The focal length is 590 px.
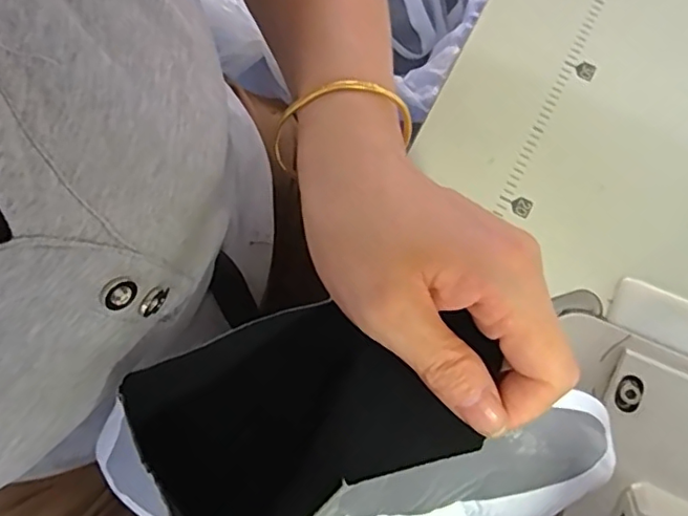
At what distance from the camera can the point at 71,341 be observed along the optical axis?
0.201 metres

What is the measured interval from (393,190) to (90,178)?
4.02 inches

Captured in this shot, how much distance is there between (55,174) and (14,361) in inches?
2.51

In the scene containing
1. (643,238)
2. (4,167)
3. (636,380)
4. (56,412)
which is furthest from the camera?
(643,238)

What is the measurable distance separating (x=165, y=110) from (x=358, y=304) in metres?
0.094

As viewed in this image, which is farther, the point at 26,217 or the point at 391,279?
the point at 391,279

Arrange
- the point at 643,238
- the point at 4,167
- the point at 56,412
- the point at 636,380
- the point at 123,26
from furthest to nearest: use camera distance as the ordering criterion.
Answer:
1. the point at 643,238
2. the point at 636,380
3. the point at 56,412
4. the point at 123,26
5. the point at 4,167

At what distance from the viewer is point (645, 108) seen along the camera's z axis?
0.370 meters

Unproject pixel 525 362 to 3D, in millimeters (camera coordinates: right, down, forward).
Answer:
(61, 35, 200)

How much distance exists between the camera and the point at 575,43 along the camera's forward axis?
380mm

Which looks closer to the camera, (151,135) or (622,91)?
(151,135)

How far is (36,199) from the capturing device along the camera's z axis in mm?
168

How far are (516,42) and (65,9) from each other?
0.288m

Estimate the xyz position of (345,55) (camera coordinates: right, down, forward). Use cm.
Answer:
(0.0, -8.5, 25.0)

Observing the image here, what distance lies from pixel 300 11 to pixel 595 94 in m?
0.203

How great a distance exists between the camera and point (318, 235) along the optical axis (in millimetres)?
221

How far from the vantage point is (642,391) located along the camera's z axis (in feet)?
1.016

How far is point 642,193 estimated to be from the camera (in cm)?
35.6

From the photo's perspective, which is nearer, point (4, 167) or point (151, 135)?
point (4, 167)

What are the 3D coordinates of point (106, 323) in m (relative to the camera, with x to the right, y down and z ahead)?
(-0.085, 0.023, 0.208)

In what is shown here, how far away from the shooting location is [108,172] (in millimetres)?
188

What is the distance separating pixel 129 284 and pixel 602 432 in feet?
0.716

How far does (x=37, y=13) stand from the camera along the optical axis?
0.540 feet
